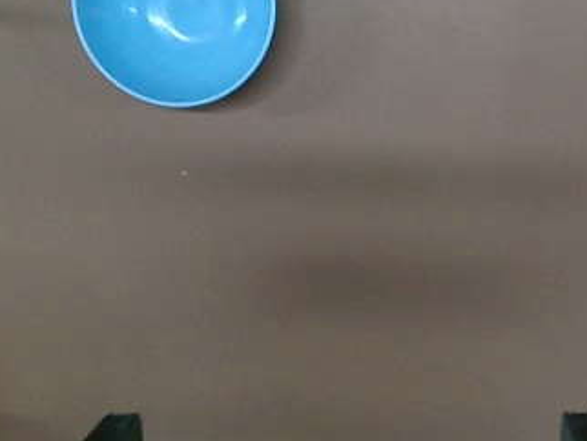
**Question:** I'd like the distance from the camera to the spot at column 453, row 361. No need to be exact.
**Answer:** Roughly 22 inches.

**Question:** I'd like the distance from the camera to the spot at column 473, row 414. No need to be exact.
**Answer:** Roughly 22 inches.

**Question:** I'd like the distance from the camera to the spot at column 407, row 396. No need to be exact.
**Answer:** Roughly 23 inches.

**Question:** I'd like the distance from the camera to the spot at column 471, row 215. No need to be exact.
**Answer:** Roughly 21 inches.

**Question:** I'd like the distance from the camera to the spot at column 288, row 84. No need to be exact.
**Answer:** Roughly 21 inches.

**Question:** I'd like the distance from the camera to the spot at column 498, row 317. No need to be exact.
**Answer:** Roughly 21 inches.

